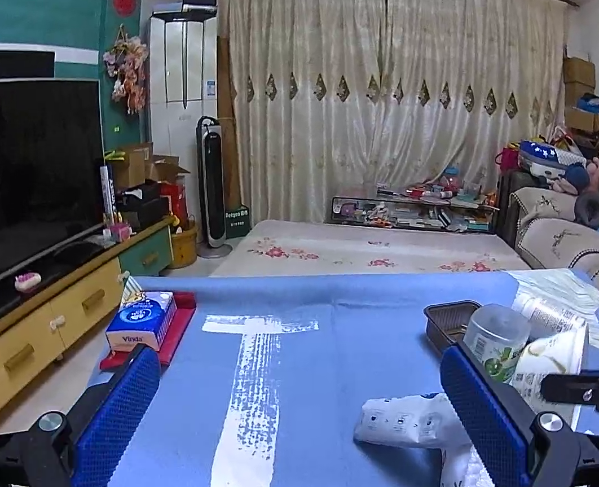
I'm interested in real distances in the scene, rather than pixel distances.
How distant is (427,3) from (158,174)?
2.497m

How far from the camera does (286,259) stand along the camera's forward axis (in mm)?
1964

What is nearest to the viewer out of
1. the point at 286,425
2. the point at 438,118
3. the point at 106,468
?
the point at 106,468

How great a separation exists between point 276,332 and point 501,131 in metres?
2.937

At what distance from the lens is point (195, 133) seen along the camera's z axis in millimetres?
2408

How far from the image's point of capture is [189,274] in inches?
85.15

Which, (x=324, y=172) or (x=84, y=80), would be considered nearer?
(x=84, y=80)

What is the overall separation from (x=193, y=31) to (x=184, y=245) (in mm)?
1603

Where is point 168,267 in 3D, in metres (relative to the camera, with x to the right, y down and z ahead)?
(-0.877, 0.160, 2.218)

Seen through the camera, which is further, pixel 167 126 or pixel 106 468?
pixel 167 126

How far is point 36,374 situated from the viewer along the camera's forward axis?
3.410ft

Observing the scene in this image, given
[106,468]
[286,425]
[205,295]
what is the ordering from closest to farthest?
[106,468] < [286,425] < [205,295]

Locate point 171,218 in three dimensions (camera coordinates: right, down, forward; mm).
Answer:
(-838, -169, 2161)

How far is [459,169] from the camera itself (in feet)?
8.780

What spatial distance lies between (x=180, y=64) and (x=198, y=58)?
0.142m

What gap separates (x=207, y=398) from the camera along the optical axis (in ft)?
0.854

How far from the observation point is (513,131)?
2.445 metres

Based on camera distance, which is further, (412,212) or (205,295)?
(412,212)

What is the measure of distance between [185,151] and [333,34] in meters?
1.523

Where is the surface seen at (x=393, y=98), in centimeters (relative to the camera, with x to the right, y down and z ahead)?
(77.3, -119.0, 260.0)

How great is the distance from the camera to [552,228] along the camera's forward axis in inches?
62.93

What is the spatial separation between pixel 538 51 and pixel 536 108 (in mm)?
528

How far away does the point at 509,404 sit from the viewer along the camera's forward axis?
70 millimetres
